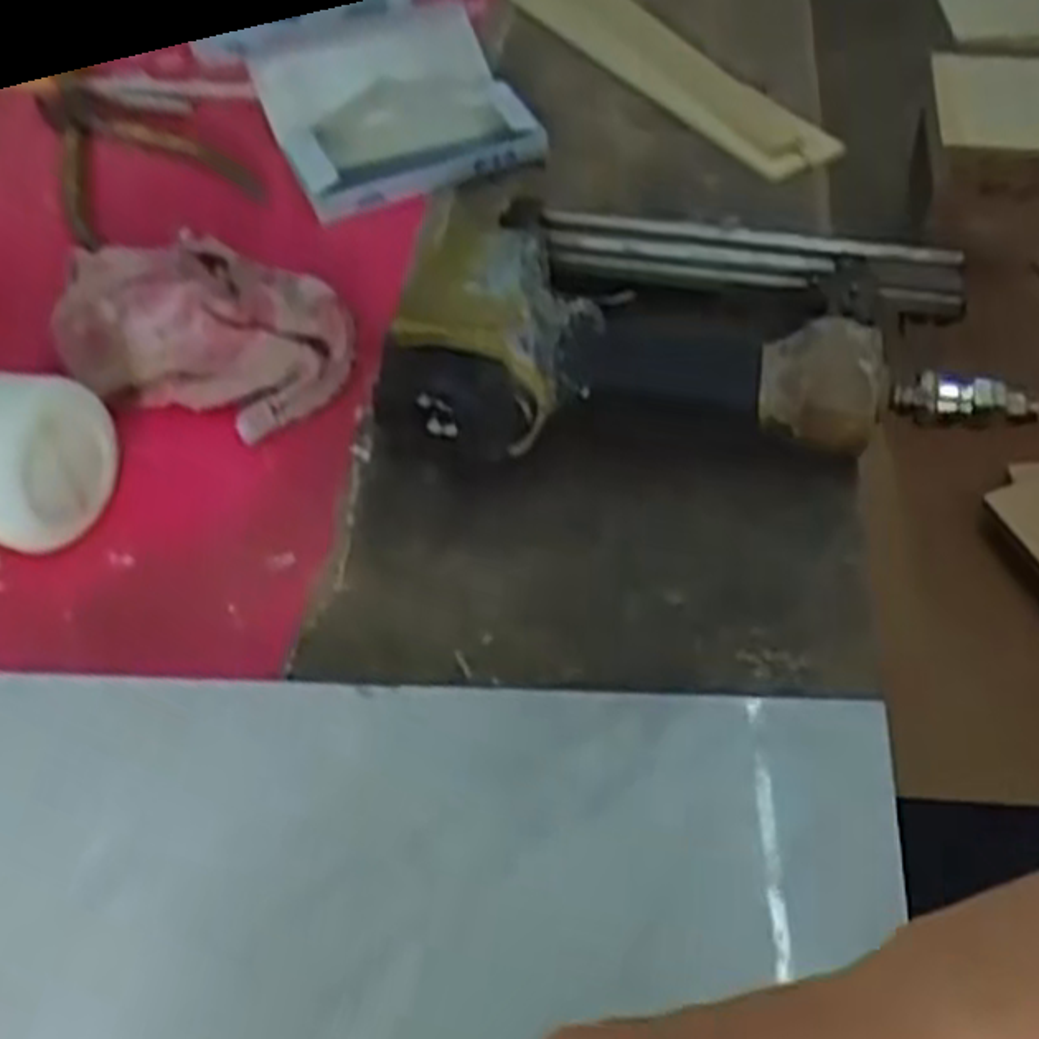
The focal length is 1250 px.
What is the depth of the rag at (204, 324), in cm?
54.8
